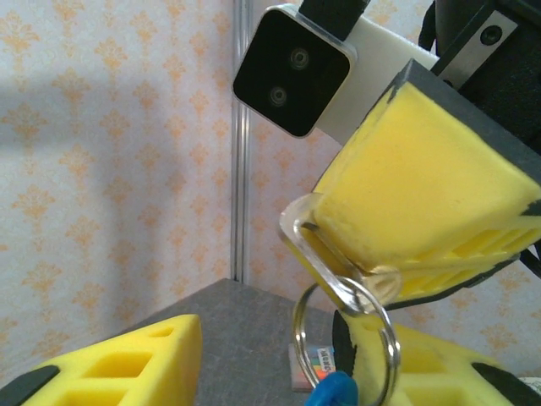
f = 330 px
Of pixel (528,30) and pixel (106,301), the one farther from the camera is pixel (106,301).
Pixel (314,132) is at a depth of 78.5 cm.
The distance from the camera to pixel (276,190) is 86.8 cm.
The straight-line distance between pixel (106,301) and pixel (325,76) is 65.5 cm.
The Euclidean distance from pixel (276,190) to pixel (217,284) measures 29.7 cm.
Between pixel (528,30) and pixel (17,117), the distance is 59.4 cm.
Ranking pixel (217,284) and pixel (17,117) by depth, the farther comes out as pixel (217,284).
